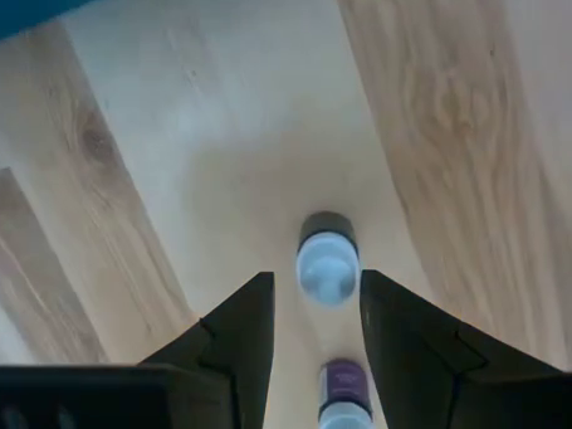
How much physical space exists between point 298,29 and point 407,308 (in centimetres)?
9.3

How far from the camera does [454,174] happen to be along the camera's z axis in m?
0.135

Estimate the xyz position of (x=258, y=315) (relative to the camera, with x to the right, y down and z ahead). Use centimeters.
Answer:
(-0.5, 2.0, 7.9)

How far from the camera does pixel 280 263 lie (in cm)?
14.9

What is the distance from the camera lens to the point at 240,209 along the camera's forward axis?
14.6cm

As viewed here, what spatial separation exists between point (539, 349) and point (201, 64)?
0.514ft

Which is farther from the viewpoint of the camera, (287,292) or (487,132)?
(287,292)

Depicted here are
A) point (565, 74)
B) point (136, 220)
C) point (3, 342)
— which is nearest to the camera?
point (565, 74)

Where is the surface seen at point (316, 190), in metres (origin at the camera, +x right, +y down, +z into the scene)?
(0.010, -0.008, 0.141)

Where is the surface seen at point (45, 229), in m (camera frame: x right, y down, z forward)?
(-0.093, 0.006, 0.156)

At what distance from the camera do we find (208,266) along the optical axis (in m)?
0.153

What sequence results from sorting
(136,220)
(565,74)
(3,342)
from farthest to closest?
(3,342) → (136,220) → (565,74)

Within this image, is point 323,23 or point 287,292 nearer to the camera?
point 323,23

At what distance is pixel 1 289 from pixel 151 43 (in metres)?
0.118

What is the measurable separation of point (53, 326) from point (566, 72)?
0.208m

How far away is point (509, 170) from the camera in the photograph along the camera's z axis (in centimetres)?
13.3

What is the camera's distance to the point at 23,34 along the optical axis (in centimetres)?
13.8

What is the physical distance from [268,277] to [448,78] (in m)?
0.084

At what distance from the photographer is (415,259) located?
144mm

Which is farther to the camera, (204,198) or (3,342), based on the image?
(3,342)

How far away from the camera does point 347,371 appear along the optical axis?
151mm

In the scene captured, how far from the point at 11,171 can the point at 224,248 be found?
0.279 ft

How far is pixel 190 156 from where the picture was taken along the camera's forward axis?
0.468 ft
